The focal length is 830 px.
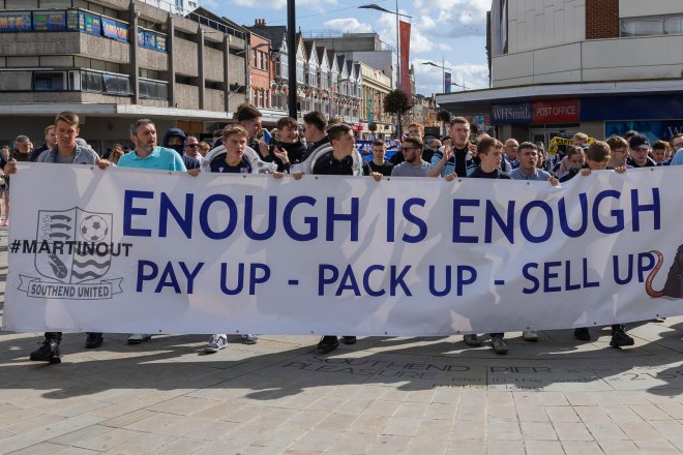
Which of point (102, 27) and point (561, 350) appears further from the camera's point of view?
point (102, 27)

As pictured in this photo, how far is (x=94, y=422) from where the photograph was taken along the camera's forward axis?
5.26 m

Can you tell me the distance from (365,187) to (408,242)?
594 millimetres

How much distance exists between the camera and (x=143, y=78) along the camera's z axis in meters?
52.7

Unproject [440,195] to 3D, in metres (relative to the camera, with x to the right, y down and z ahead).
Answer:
(0.86, -0.27, 7.12)

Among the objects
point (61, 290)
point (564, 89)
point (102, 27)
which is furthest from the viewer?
point (102, 27)

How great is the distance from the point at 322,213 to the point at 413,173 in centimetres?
151

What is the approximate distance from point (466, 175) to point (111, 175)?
12.1 ft

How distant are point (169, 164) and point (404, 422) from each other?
358 cm

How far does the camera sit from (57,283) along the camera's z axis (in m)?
6.87

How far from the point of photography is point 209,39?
201 feet

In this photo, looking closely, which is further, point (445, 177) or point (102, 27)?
point (102, 27)

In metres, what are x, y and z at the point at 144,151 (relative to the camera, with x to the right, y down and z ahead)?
(-1.78, -0.69, 7.52)

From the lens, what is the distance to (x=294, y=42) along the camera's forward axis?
13.1 meters

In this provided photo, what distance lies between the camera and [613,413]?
531cm

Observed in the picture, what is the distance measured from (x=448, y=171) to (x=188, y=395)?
4012 mm

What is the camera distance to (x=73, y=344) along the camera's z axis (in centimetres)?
757

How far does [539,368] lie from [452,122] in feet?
9.31

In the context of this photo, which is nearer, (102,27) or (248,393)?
(248,393)

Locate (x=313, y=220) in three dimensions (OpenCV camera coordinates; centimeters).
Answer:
(-24, -6, 703)

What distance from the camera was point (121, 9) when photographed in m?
51.0

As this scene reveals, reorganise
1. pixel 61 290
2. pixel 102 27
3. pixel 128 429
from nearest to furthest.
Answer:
pixel 128 429, pixel 61 290, pixel 102 27

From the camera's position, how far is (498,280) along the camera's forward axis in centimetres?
708
